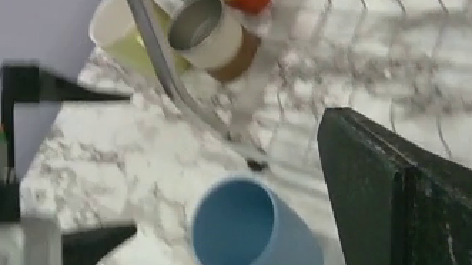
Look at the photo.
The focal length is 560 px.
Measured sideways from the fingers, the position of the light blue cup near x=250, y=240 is 7.1 cm right.
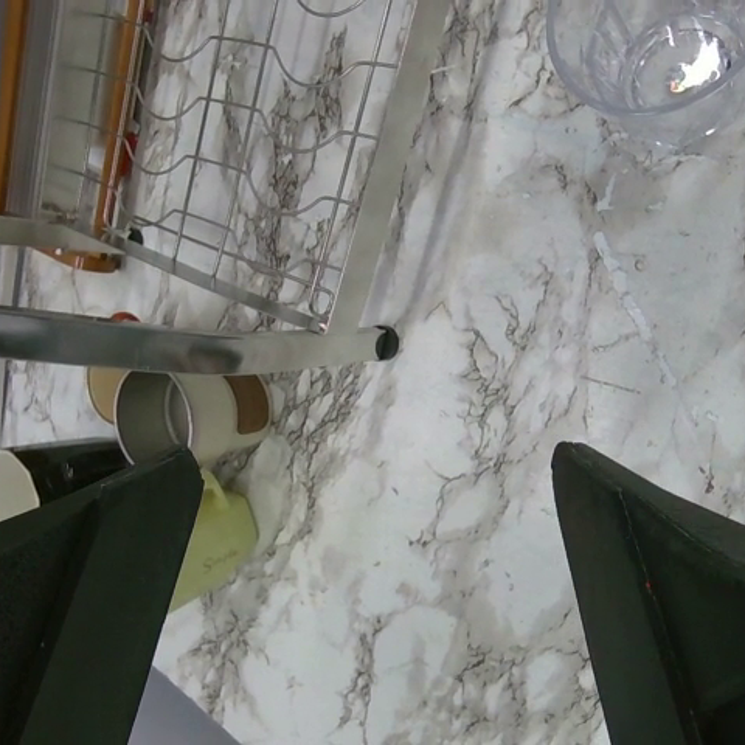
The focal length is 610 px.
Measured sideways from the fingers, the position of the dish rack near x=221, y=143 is 12.7 cm left.
